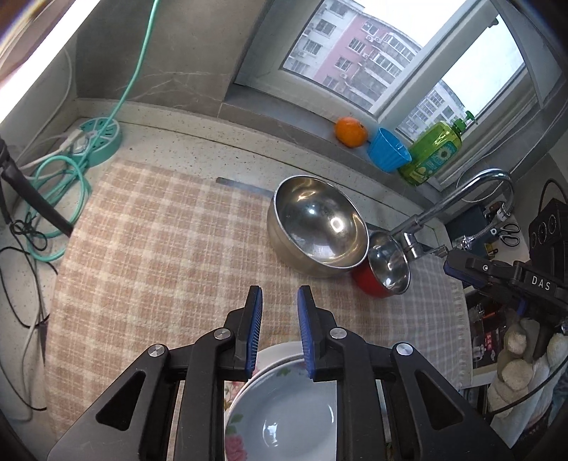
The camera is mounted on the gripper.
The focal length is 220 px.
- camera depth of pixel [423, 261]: 18.7 inches
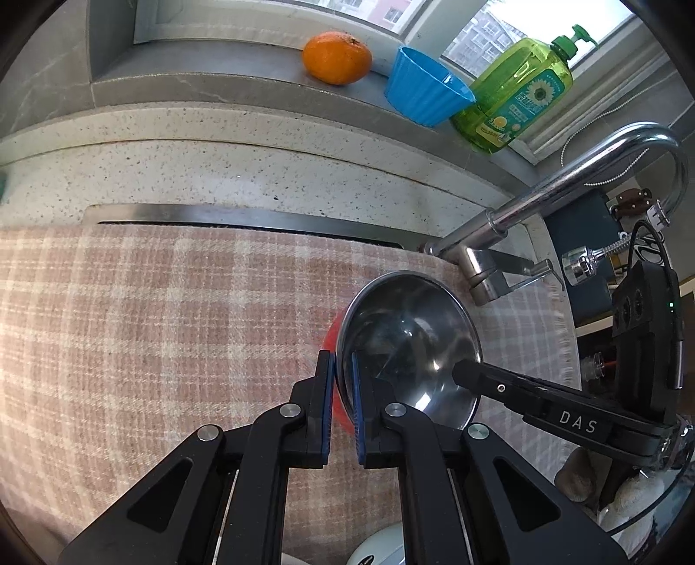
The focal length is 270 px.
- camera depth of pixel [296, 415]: 3.0 inches
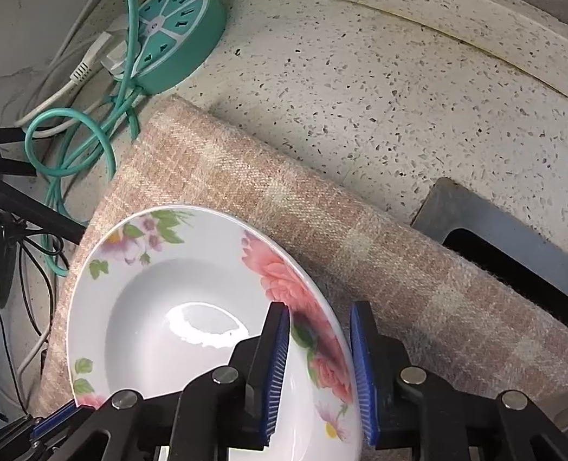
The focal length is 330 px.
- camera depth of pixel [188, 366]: 6.7 inches
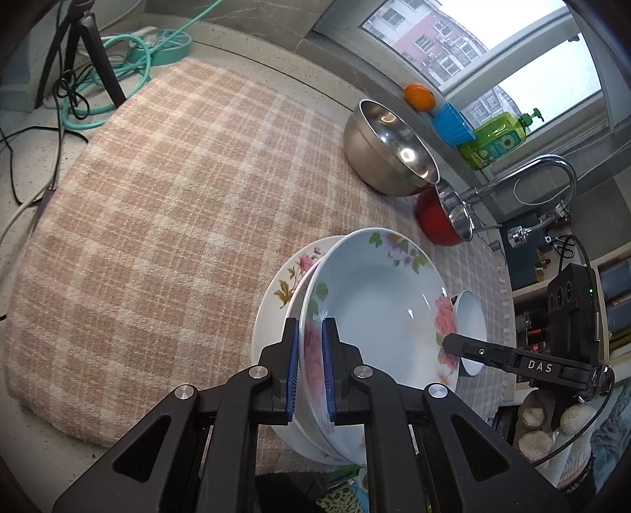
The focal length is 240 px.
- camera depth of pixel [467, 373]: 8.9 inches
